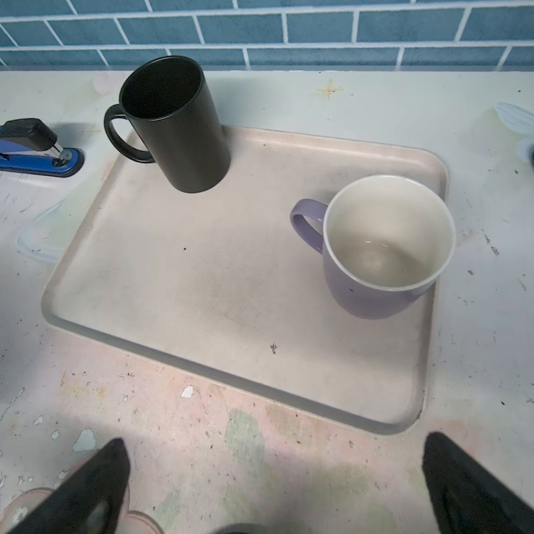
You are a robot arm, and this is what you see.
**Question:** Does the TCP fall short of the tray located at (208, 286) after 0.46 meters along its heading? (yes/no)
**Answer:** no

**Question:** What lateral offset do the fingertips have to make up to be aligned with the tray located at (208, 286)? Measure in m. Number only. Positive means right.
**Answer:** -0.062

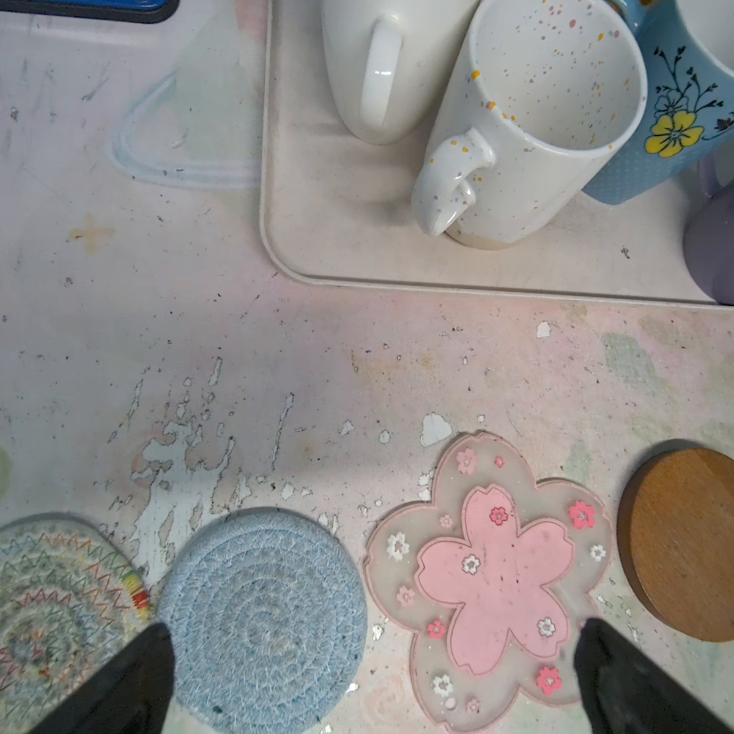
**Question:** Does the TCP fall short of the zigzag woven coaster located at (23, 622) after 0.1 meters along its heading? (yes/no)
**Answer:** no

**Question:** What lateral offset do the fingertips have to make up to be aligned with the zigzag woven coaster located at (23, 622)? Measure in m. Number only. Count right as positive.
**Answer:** -0.172

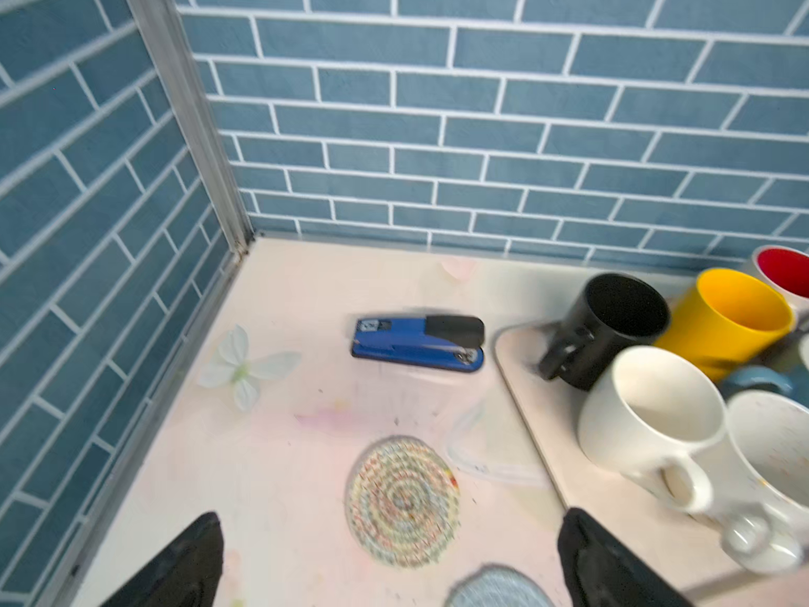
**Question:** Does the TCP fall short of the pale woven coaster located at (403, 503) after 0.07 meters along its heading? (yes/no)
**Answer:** yes

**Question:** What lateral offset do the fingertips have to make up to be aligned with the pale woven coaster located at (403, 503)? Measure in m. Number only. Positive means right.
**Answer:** 0.015

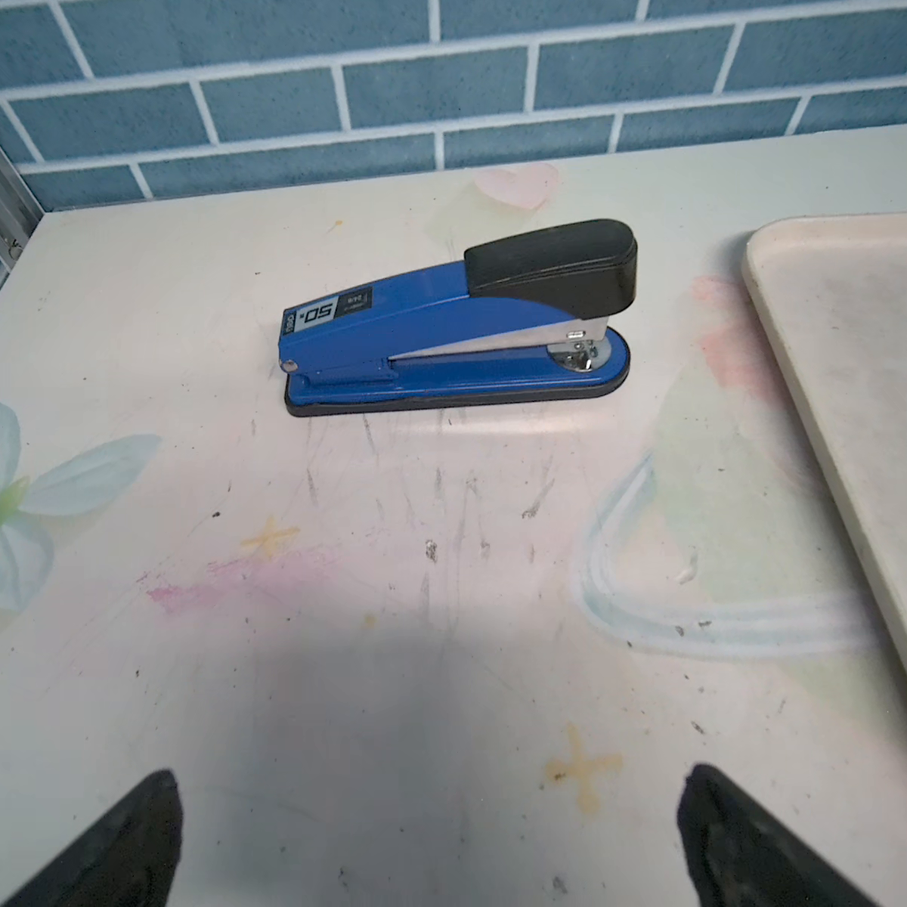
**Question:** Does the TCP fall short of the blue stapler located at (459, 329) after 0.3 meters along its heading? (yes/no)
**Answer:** no

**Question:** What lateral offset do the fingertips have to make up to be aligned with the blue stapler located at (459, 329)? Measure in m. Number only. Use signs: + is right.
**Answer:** 0.014

